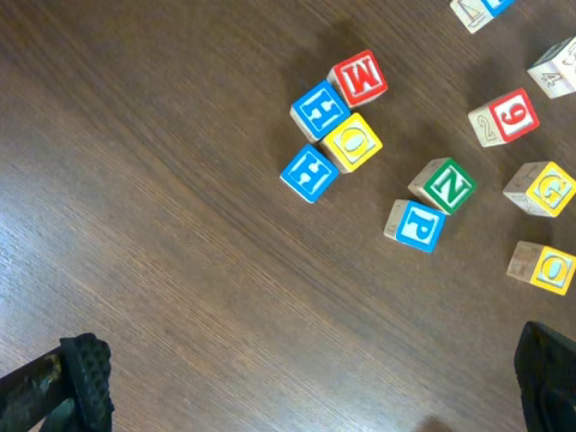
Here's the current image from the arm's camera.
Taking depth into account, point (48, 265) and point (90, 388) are 253 mm apart.
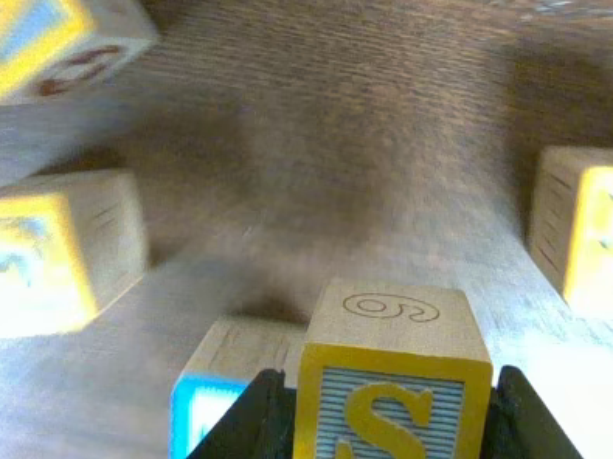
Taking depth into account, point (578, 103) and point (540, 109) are 9 mm apart.
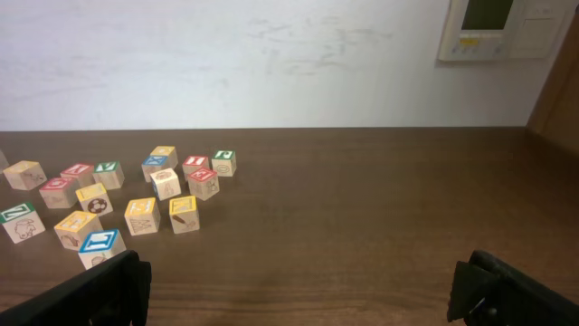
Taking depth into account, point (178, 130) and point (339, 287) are 470 mm apart.
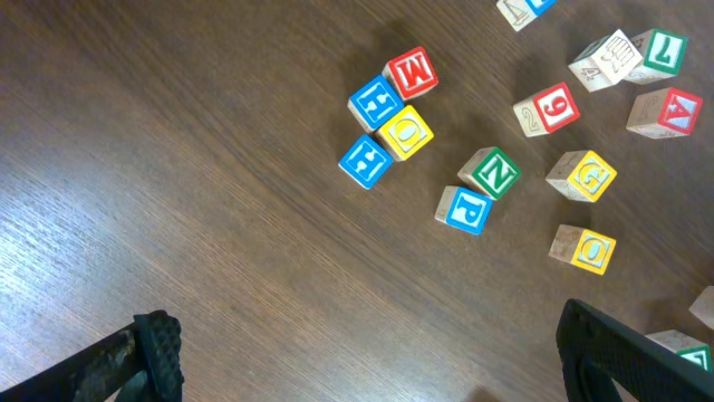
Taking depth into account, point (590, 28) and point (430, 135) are 178 mm apart.
